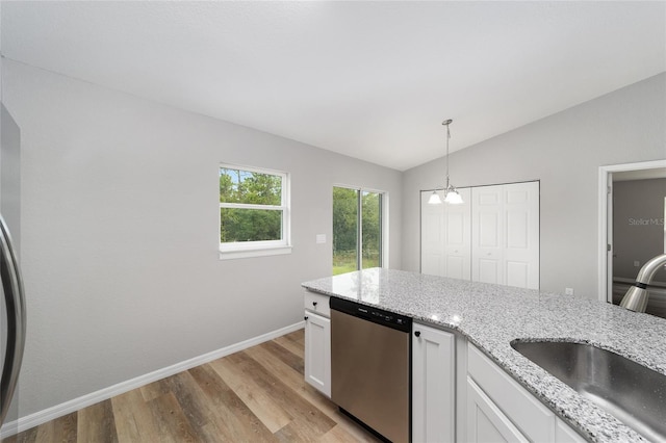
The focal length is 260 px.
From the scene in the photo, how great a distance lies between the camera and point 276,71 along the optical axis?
1931 mm

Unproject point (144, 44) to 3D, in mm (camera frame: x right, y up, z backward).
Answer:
(-1154, 1084, -1578)

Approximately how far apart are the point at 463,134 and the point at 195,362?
13.9 ft

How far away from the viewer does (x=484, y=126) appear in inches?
136

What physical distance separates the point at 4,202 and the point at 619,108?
17.1 ft

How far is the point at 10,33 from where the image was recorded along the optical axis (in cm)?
146

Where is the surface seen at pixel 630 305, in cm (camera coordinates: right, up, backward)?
(135, -38, -117)

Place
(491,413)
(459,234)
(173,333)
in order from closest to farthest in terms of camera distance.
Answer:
(491,413)
(173,333)
(459,234)

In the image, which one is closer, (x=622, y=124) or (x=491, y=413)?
(x=491, y=413)

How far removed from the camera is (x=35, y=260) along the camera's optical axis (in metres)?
1.74

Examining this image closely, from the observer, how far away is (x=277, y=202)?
319cm

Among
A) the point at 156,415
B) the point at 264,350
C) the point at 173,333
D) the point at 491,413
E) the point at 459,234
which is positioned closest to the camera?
the point at 491,413

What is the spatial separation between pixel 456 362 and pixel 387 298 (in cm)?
50

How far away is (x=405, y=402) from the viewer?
1438 mm

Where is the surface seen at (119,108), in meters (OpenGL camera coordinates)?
(-1.69, 0.89, -2.04)

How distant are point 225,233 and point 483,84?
9.71 ft

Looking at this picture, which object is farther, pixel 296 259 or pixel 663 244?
pixel 663 244

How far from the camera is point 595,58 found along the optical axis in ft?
7.51

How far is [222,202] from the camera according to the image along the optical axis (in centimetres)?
275

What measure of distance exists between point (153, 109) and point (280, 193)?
148cm

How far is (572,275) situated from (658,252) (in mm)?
2914

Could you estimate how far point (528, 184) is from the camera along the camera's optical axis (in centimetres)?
362
